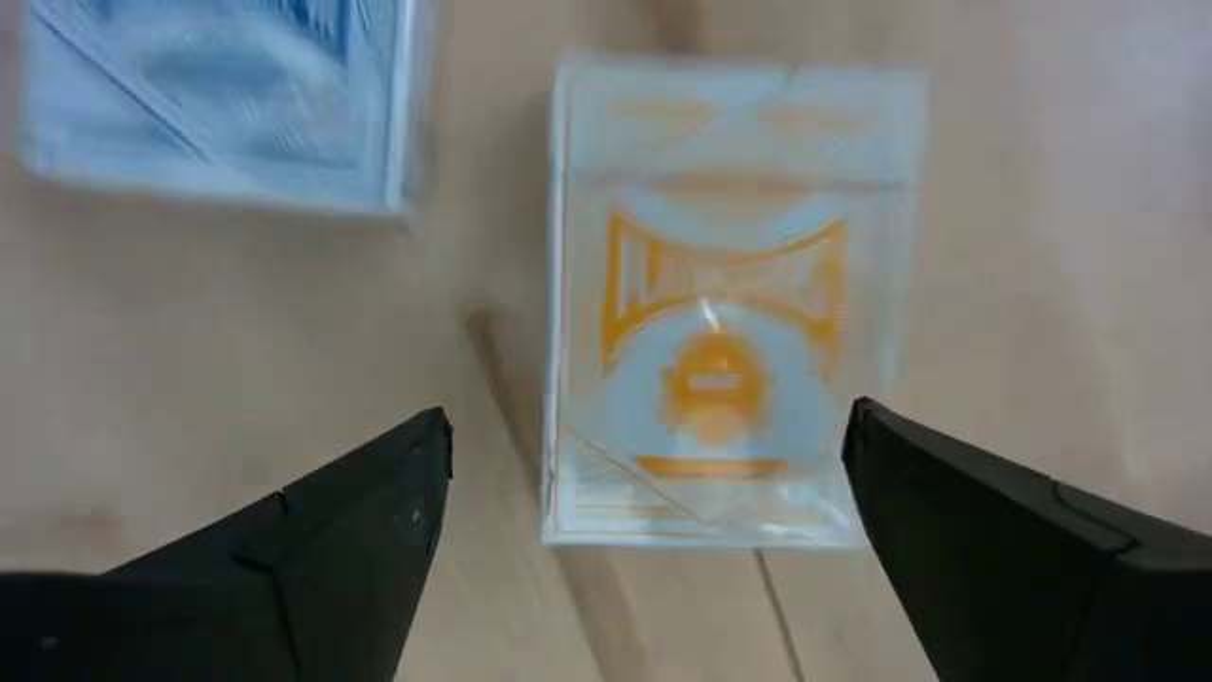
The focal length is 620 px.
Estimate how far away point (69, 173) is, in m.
0.11
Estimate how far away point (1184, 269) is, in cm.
13.7
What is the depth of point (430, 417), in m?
0.10
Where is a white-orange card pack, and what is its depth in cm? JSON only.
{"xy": [739, 169], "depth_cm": 11.0}
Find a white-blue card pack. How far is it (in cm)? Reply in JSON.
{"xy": [250, 101], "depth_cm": 10.9}
